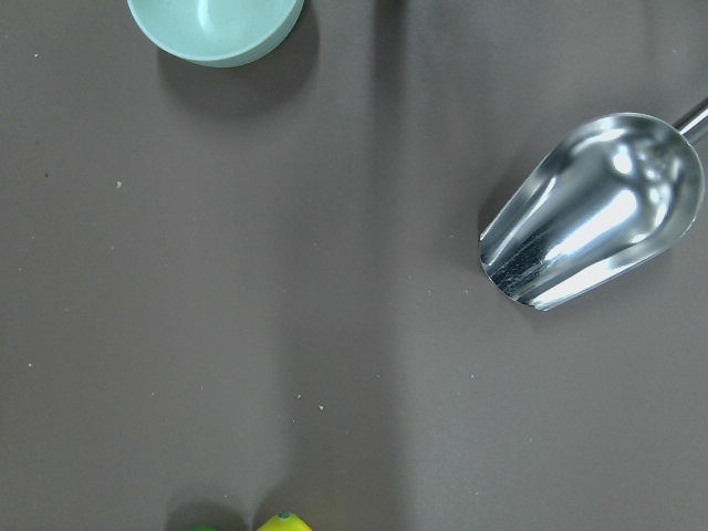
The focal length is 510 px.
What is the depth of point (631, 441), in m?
0.365
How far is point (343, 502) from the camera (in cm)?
39.6
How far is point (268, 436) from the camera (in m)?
0.405
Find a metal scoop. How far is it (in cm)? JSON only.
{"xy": [615, 194], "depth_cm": 34.5}
